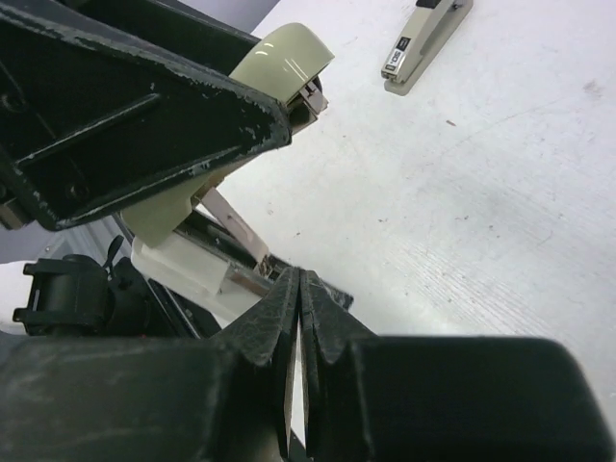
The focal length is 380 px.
Query: Camera-wise, point (587, 237) or point (173, 201), which is closer?
Result: point (173, 201)
Query: Is the distance from the camera to point (596, 269) greater than the distance to point (194, 199)?
Result: Yes.
Query: What is the true 3D distance from point (596, 269) to point (173, 201) in meters? No need to be exact. Number only.
Result: 0.33
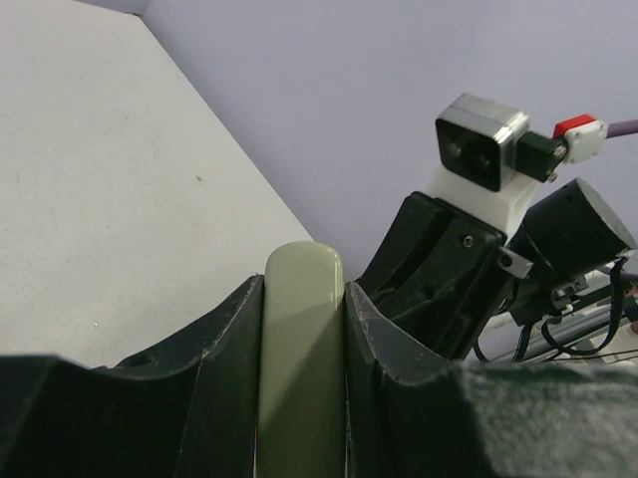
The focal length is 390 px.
Query: Camera-wise, point (244, 232) or point (208, 350), which is closer?
Result: point (208, 350)
Query: Is the distance from the camera to point (589, 84) greater than the distance to point (44, 137)?
Result: Yes.
Query: What is the true 3D distance from point (208, 350) to point (565, 114) in meters? No need to be exact. Number only.
Result: 0.74
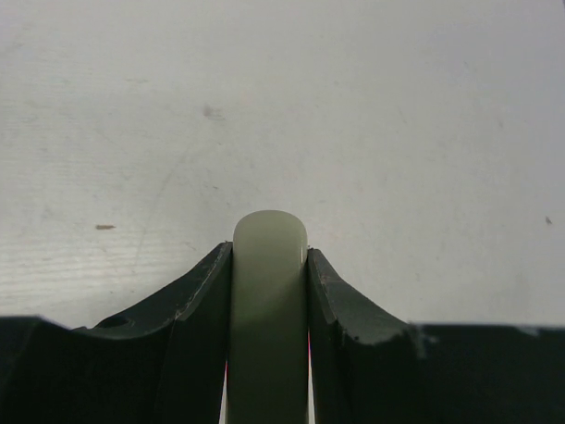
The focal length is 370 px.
Query: Camera-wise, point (553, 262) or point (47, 297), which is closer?
Result: point (47, 297)
Query: Is the distance from the camera to point (152, 240) greater than the distance to point (338, 354)?
Result: Yes.
Query: What is the true 3D distance from point (63, 169) to point (152, 240) in meters? No need to be exact. Number only.
Result: 0.08
